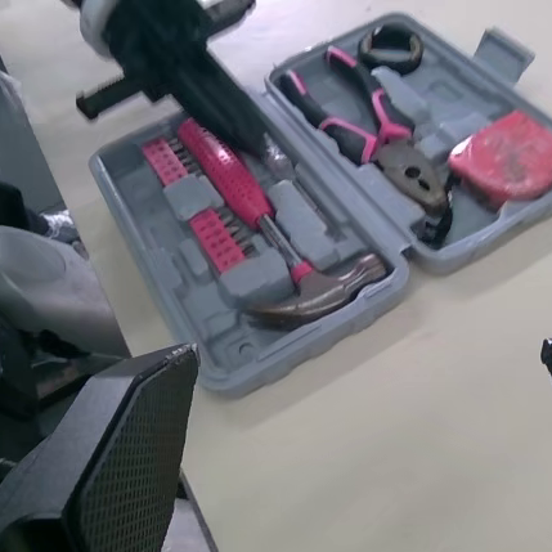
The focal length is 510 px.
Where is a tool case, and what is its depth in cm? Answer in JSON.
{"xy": [340, 211], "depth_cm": 28.8}
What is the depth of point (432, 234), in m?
0.276
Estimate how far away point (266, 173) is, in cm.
31.6
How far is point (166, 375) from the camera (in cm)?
8.4
